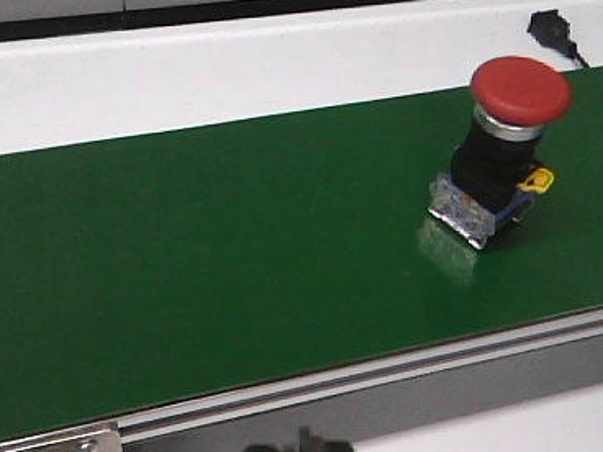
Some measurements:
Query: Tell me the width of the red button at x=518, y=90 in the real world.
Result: Approx. 0.035 m
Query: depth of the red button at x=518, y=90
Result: Approx. 0.294 m
